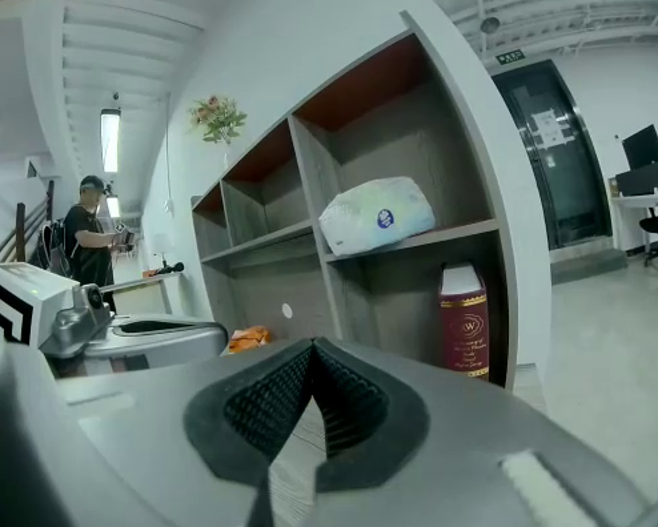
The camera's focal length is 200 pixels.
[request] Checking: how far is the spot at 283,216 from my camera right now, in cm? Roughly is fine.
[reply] 56
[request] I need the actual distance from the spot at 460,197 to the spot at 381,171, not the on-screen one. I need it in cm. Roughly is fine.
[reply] 16
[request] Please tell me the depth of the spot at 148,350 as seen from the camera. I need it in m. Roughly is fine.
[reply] 0.10
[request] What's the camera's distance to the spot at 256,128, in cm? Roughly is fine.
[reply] 54
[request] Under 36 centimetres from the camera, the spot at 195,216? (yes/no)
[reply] no
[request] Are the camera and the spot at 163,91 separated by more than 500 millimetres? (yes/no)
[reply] yes
